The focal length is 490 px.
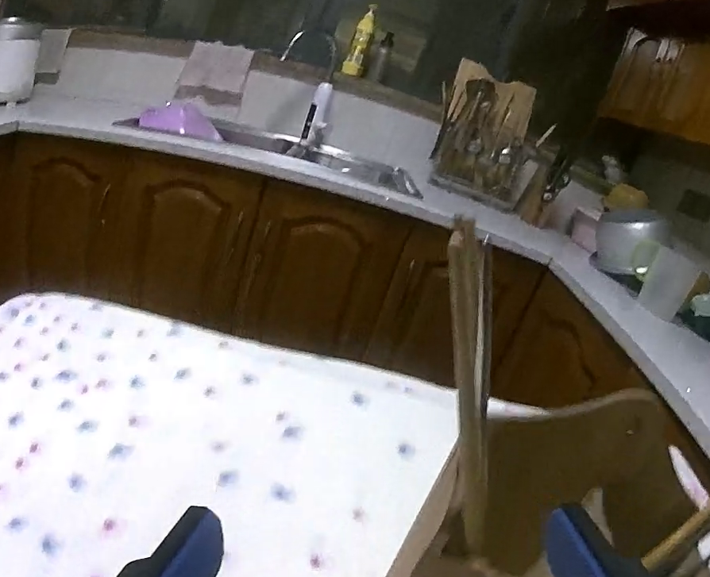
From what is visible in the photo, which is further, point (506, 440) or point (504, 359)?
point (504, 359)

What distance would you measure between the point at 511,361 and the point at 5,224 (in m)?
1.424

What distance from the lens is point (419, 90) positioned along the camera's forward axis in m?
1.659

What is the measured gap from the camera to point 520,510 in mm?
214

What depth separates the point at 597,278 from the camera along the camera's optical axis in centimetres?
113.8

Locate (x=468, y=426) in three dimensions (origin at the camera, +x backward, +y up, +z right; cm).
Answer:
(-17.4, -5.1, 4.2)

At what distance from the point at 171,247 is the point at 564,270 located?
3.097ft

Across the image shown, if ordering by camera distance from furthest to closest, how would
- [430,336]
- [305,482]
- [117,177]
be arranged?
[430,336]
[117,177]
[305,482]

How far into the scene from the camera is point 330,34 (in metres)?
1.596

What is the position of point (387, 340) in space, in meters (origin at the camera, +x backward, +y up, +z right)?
(-1.266, -0.135, 0.083)

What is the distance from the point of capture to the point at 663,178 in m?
1.547

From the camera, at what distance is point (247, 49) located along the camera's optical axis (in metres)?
1.463

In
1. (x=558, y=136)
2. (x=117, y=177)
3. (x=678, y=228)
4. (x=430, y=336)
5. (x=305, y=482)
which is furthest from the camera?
(x=558, y=136)

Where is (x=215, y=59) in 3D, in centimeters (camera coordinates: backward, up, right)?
(-146.1, 77.4, -45.9)

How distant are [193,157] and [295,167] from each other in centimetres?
24.1

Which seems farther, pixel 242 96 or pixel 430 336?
pixel 242 96

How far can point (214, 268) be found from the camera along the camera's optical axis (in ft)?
3.884

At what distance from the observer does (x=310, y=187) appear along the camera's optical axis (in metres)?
1.112

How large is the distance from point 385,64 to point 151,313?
1.096 metres

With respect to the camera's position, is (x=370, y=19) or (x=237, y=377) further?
(x=370, y=19)

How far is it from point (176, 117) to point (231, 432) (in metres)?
1.118

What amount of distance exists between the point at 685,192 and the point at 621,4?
28.20 inches

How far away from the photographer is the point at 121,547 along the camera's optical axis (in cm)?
22.9
